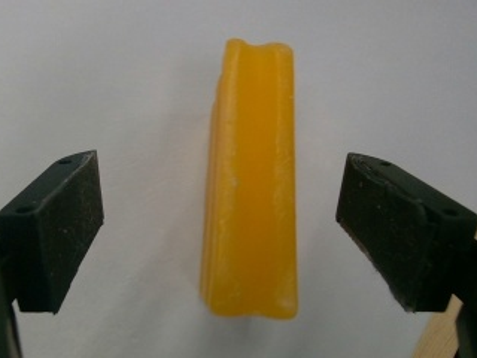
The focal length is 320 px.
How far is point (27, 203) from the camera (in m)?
0.073
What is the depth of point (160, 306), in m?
0.170
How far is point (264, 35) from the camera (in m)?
0.219
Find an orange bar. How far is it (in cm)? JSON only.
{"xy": [249, 255], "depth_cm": 11.9}
